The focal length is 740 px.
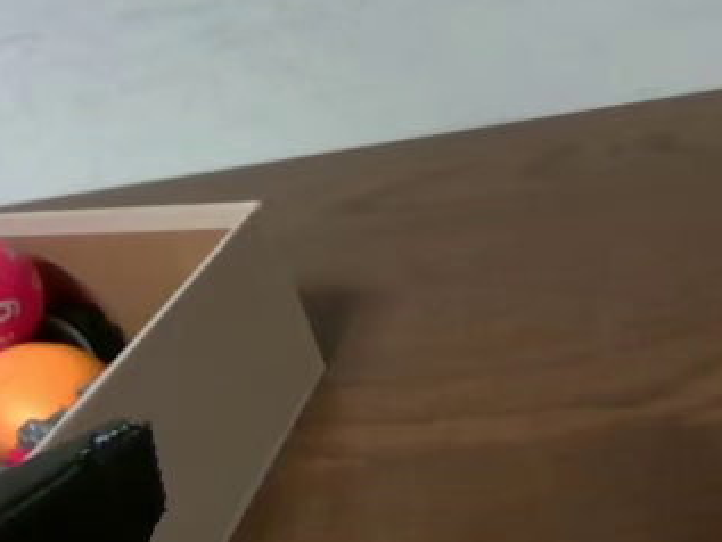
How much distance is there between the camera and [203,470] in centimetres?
31.5

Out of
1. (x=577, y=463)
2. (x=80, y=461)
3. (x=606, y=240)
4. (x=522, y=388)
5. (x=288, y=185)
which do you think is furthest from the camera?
(x=288, y=185)

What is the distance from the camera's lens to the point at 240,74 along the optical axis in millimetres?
615

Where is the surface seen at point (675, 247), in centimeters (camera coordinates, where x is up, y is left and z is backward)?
(1.3, -18.0, -40.2)

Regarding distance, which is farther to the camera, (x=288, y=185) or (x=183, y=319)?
(x=288, y=185)

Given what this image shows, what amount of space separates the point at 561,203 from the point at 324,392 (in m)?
0.203

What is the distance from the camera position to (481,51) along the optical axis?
0.569 meters

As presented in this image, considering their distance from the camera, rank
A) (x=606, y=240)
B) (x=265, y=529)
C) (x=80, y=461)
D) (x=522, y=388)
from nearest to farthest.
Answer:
(x=80, y=461), (x=265, y=529), (x=522, y=388), (x=606, y=240)

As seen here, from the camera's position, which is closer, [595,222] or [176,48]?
[595,222]

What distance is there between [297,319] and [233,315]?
4.9cm

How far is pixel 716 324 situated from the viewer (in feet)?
1.124

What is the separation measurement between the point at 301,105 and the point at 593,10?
0.248 m

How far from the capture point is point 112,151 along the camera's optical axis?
2.223ft

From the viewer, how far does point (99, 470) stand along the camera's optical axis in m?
0.093

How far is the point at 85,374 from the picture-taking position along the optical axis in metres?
0.365

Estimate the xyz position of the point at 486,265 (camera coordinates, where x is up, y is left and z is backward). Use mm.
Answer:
(3, -76, -442)

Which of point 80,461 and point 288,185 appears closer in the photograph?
point 80,461

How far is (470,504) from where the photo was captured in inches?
11.97

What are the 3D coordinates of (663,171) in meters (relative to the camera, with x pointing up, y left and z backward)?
(0.067, -0.206, -0.475)

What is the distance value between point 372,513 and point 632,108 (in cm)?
40.5

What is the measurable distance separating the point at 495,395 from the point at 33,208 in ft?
1.673

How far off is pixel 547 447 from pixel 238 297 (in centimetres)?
15.0

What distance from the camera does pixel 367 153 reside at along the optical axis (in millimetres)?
625
